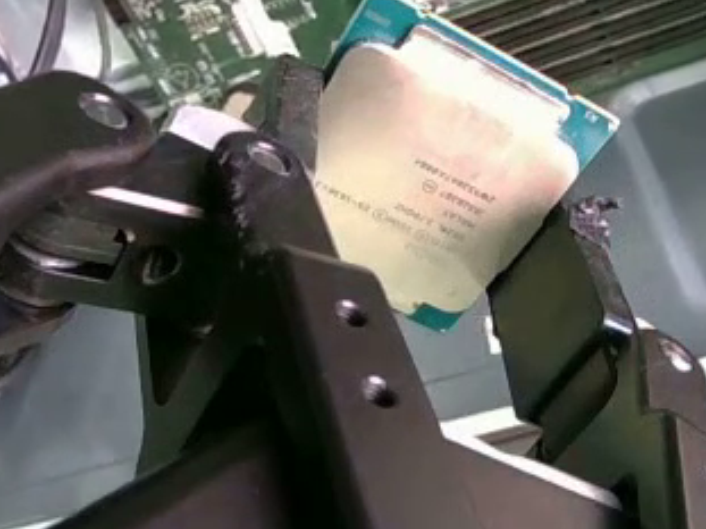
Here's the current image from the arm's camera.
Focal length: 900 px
Operator: How much distance separates the camera from the point at (698, 87)? In centimetres, please. Roughly is fine.
Robot: 32 centimeters
Operator: Measure how far the point at (543, 10) and the cpu at pixel (448, 185) are from each other. In centimetres, please. Roughly is fine.
Robot: 19 centimeters
Operator: Pick the nearer of the cpu at pixel (448, 185) and the point at (164, 418).
Robot: The point at (164, 418)
Operator: When you look at this picture and think about how far things are from the camera, which would you say is nearer, the point at (632, 103) or the point at (271, 101)?
Robot: The point at (271, 101)
Operator: Check whether the distance from the camera to the point at (543, 10) is below 50 centimeters. Yes or no?
Robot: Yes
Operator: Work out how far the point at (180, 398) is from the camera's viewpoint. In centimetres, please. Roughly is fine.
Robot: 10 centimeters
Operator: Tell me how far into the scene the point at (693, 51) sits, measured from the camera. In centimetres, please. Roughly is fine.
Robot: 32 centimeters
